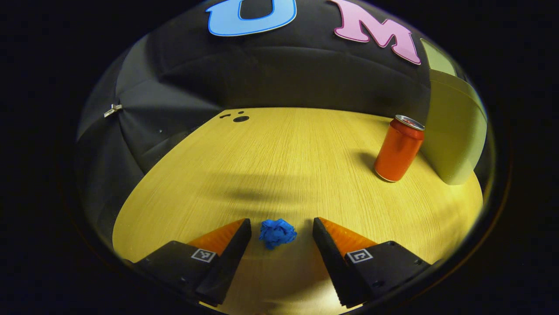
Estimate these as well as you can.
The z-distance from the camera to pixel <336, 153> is 10.1 inches.
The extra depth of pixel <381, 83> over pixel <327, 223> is 7.4 inches.
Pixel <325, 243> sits 3.6 inches from the camera.
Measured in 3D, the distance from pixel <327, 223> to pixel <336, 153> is 6.7 inches.
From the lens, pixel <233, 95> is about 17.7 inches away.
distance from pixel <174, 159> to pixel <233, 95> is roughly 13.4 inches
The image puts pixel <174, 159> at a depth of 10.2 inches.
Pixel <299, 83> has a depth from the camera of 15.2 inches.
